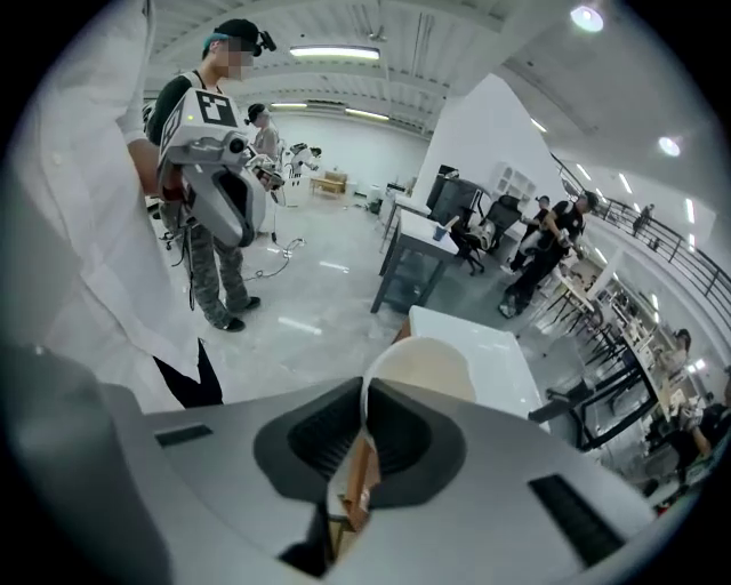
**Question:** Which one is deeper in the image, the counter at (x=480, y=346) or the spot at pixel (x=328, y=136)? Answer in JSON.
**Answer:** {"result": "spot at pixel (x=328, y=136)"}

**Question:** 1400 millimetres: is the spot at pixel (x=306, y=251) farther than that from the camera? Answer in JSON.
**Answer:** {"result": true}

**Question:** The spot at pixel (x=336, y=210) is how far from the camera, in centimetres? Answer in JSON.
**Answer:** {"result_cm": 363.4}

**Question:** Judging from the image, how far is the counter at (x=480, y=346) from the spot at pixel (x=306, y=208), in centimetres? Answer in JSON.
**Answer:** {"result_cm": 379.8}

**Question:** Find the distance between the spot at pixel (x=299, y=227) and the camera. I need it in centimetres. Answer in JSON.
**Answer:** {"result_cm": 251.3}

